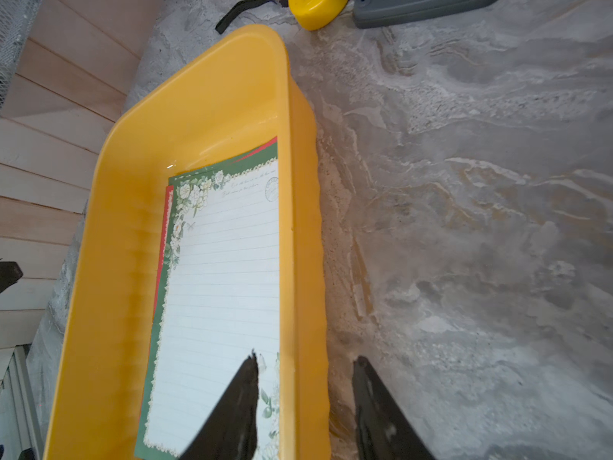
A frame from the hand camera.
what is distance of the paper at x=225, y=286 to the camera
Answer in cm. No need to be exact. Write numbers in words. twenty-two centimetres
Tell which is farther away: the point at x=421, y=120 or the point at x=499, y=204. the point at x=421, y=120
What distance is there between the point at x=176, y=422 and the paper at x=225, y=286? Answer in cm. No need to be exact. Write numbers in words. twelve centimetres
